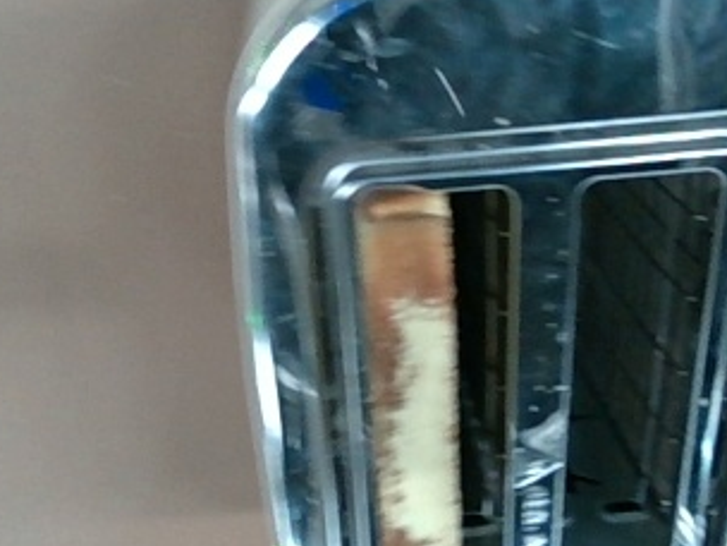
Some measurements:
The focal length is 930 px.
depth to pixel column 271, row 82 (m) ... 0.212
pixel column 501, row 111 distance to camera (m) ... 0.218
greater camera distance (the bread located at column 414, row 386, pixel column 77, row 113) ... pixel column 77, row 113
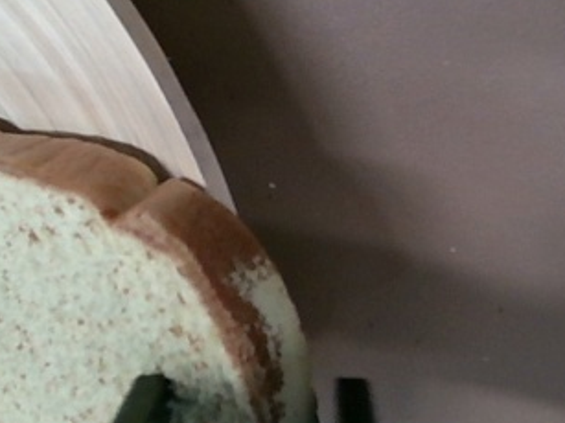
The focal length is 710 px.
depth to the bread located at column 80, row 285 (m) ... 0.167
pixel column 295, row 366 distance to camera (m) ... 0.147
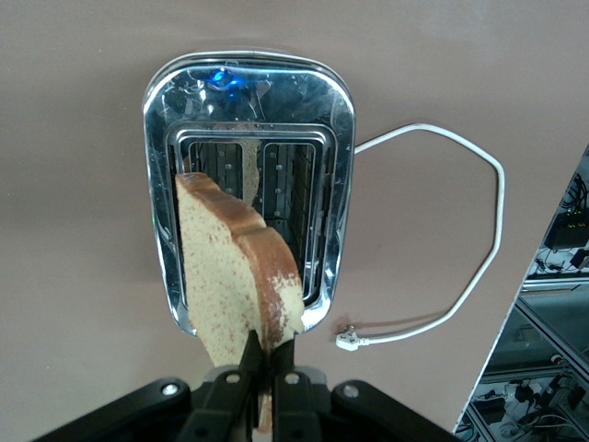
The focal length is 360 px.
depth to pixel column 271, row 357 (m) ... 0.139
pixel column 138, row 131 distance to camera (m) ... 0.404
